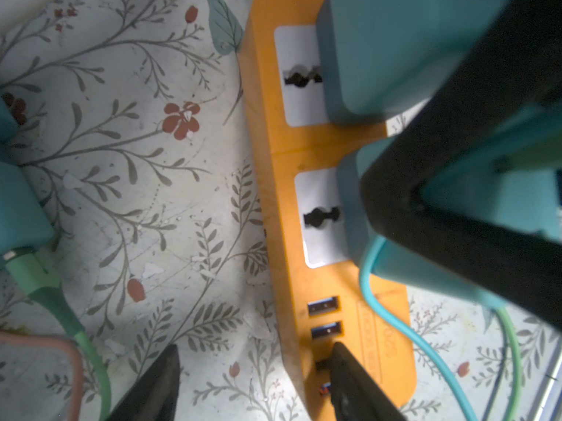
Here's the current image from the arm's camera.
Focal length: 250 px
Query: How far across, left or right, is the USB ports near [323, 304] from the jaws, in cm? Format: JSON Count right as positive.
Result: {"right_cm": 2.7}
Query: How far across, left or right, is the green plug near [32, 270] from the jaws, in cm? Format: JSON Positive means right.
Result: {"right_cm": -8.5}
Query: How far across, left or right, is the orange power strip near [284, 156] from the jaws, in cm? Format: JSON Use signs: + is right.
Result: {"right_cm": 1.2}
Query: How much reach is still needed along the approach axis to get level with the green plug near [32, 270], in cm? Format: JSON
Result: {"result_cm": 1.4}
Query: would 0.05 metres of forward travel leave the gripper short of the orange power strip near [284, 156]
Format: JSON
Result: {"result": false}
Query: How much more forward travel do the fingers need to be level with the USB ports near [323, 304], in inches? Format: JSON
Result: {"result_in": 0.3}
